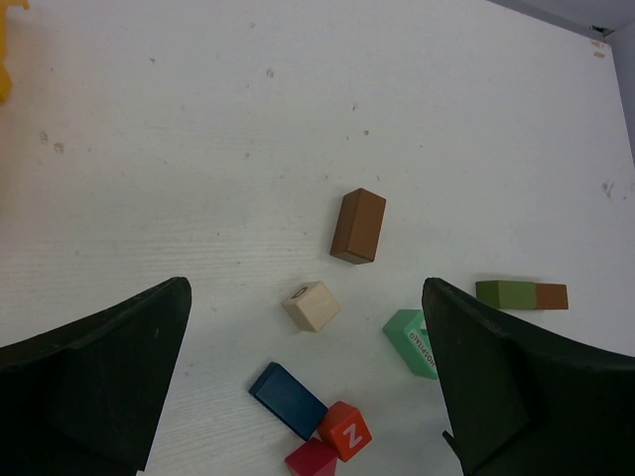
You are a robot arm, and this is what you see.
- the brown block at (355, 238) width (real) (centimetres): 4
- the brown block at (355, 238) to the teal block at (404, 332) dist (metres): 0.10
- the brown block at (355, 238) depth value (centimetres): 33
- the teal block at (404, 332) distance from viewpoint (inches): 14
